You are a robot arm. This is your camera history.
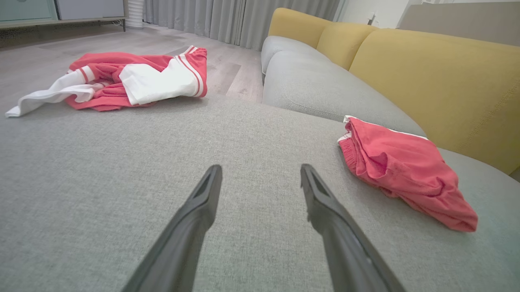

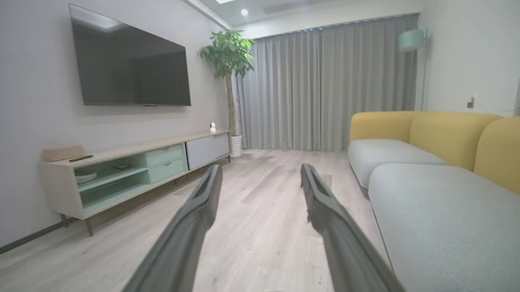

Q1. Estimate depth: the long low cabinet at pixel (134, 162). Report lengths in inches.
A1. Approximately 68.5 inches

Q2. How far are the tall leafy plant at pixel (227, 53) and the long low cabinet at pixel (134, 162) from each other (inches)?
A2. Approximately 77.4 inches

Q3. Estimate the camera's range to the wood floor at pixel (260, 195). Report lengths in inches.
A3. Approximately 72.5 inches

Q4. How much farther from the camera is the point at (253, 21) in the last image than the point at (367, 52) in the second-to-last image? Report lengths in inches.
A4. 84.1 inches

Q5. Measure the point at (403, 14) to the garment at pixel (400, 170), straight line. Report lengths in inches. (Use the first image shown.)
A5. Approximately 78.8 inches

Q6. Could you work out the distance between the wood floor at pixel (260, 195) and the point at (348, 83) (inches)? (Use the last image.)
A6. Approximately 100.7 inches

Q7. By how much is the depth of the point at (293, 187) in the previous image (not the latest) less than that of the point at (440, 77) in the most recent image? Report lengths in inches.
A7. 80.5 inches

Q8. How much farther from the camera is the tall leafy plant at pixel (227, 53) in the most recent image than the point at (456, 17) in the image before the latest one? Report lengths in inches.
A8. 69.3 inches

